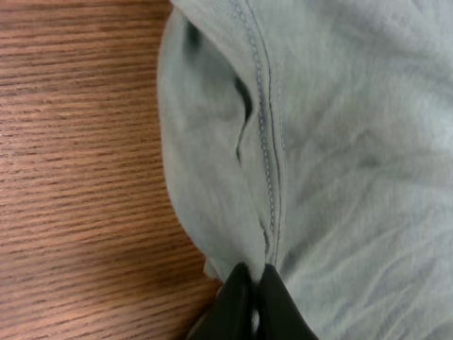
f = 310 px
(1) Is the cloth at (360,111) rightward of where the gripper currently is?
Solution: Yes
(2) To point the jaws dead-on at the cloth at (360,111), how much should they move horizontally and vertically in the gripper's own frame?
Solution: Right: 1.5in and up: 1.7in
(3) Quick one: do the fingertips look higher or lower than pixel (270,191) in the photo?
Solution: Lower
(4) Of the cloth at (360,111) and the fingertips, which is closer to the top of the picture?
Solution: The cloth at (360,111)
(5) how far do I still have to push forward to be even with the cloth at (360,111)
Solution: About 1.6in
